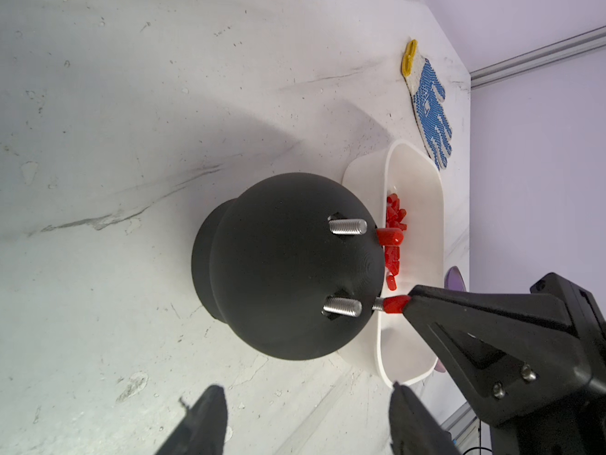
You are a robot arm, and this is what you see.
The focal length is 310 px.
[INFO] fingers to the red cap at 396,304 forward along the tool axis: 8.1 centimeters
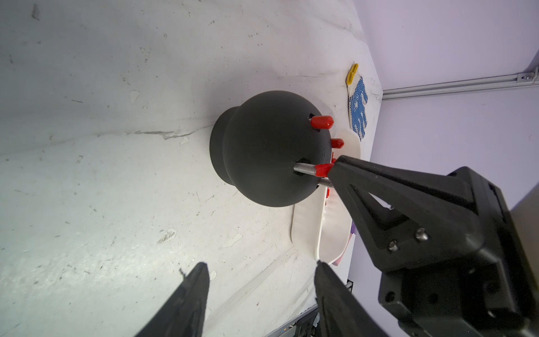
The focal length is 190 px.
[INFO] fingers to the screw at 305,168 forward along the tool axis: 7.6 centimeters
